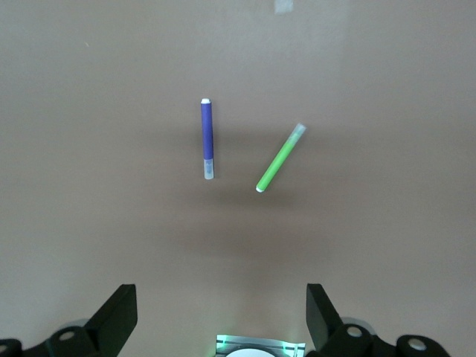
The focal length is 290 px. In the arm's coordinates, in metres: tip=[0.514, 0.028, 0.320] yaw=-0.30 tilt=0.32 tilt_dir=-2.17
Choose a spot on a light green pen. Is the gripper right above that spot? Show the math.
Light green pen: at (300, 129)
Where the gripper would land: (253, 140)
Error right in the image ≈ 0.073 m
Error up in the image ≈ 0.020 m
Image right, in the arm's axes = (cos(yaw), sin(yaw)) = (cos(-0.30), sin(-0.30)) = (0.955, -0.296)
Image up, in the arm's axes = (-sin(yaw), cos(yaw)) = (0.296, 0.955)
Move = error right × image right + error up × image up = 0.073 × (0.955, -0.296) + 0.020 × (0.296, 0.955) = (0.076, -0.003) m
Target = tip + move = (0.514, 0.028) + (0.076, -0.003) = (0.590, 0.025) m
Distance to move = √(0.076² + (-0.003)²) = 0.076 m
Lined up (within 0.02 m)? 0.076 ≥ 0.02, so no
